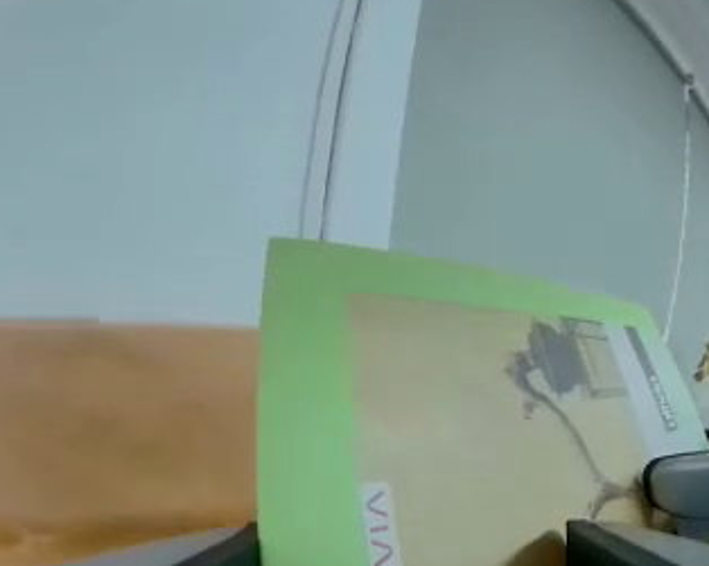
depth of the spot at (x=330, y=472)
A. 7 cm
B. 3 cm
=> A
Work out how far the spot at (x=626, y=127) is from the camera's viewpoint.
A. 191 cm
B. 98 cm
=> B
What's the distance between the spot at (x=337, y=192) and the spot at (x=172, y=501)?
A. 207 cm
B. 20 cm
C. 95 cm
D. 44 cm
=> D
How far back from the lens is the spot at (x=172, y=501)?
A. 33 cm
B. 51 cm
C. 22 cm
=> A
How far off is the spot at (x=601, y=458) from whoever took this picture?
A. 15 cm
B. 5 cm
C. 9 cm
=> C
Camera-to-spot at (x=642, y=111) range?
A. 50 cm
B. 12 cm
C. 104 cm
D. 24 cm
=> C
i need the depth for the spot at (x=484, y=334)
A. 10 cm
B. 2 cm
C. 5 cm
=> A
